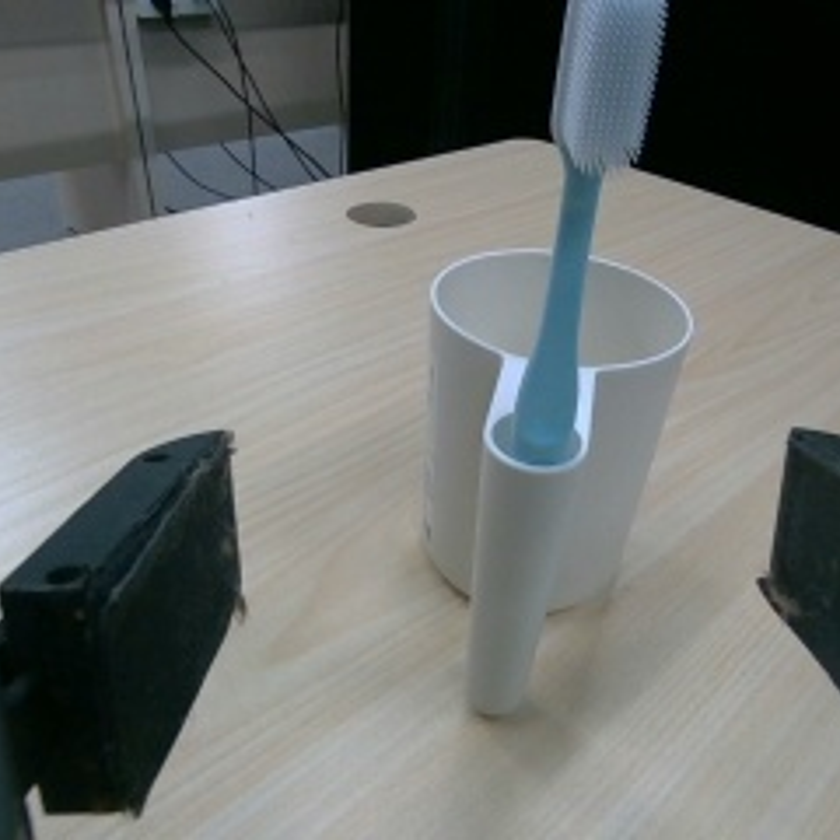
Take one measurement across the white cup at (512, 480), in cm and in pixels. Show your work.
Real size ≈ 6.4 cm
Edge pixels: (428, 478), (642, 485)
Apparent size = sqrt((642 - 428)^2 + (485 - 478)^2) = 214 px
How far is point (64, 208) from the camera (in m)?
1.739
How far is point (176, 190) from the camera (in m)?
1.575
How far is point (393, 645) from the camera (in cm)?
23.4
